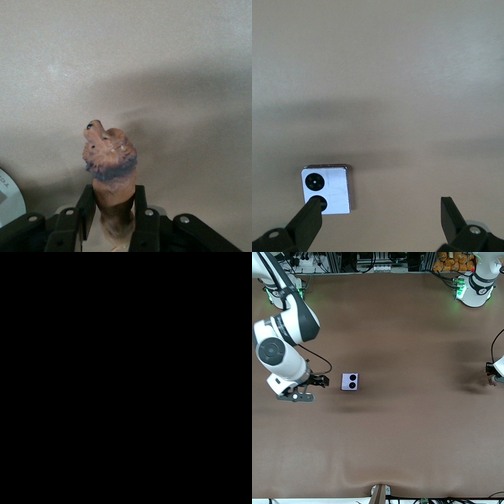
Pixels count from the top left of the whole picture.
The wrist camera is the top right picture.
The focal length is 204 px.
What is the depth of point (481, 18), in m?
0.301
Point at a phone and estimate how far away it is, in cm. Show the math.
Pixel: (327, 189)
Edges: (303, 191), (348, 189)
Size in the image = √((348 - 303)² + (191 - 189)²) = 45 px
True size ≈ 7.3 cm
Depth = focal length × true size / size in the image = 204 × 7.3 / 45 = 33.1 cm
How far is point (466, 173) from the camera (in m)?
0.348
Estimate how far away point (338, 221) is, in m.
0.363
